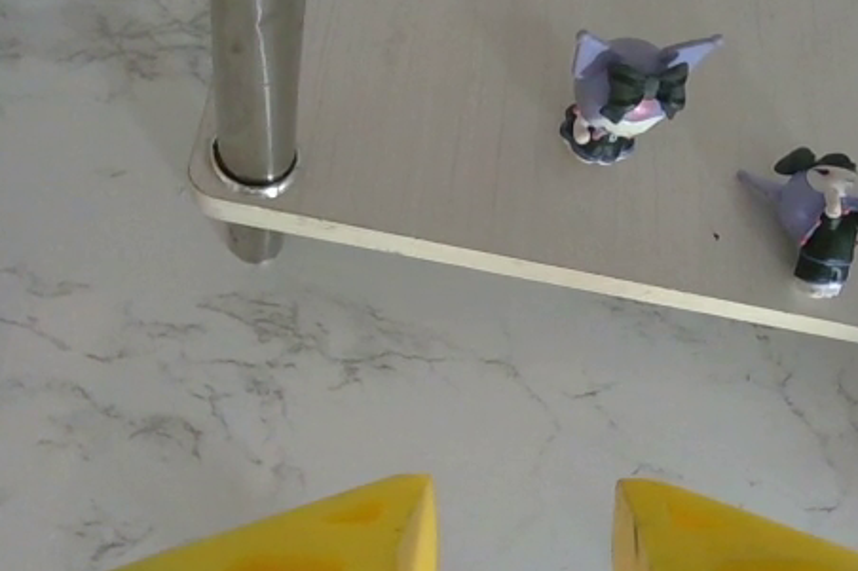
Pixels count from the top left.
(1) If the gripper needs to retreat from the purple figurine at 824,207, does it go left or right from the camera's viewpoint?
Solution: left
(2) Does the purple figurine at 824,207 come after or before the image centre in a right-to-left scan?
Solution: before
